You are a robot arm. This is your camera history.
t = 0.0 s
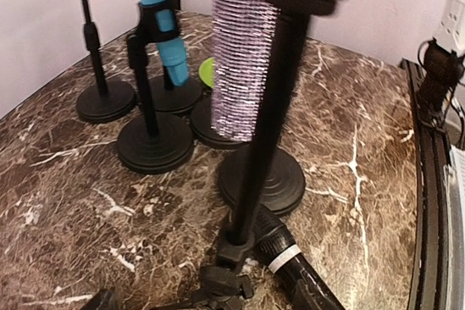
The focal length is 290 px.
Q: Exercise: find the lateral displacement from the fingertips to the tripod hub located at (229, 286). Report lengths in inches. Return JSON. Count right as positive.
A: {"right_in": 0.5}
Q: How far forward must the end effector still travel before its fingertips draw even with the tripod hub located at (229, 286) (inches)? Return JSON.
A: {"estimate_in": 1.3}
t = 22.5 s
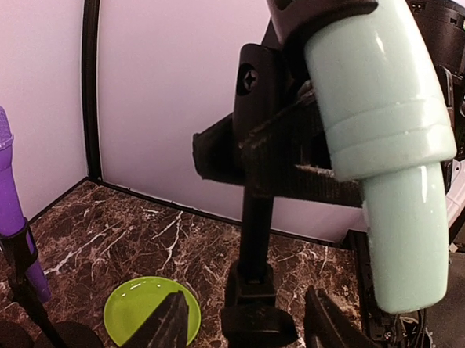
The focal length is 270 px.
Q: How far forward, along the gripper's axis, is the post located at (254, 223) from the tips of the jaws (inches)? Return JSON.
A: {"estimate_in": 0.8}
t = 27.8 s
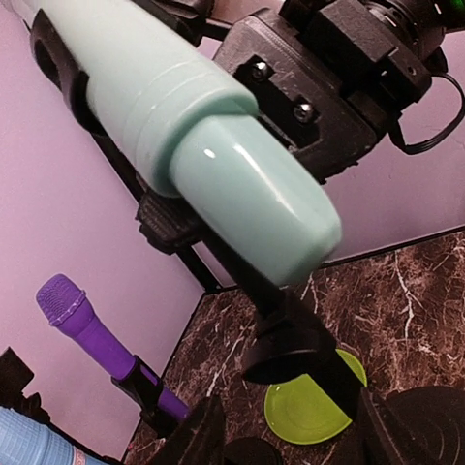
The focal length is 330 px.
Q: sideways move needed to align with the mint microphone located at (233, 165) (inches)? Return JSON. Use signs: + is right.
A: {"right_in": -0.5}
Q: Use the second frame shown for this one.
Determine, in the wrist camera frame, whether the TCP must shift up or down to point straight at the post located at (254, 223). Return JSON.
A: {"estimate": "up"}
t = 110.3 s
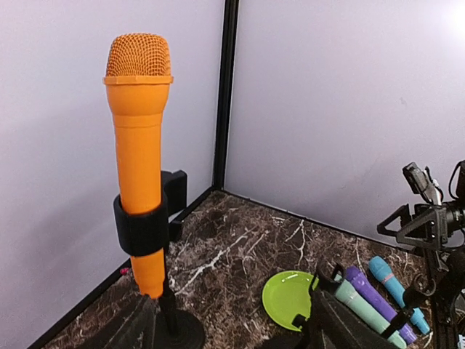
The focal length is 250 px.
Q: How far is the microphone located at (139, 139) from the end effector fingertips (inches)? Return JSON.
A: {"estimate_in": 4.7}
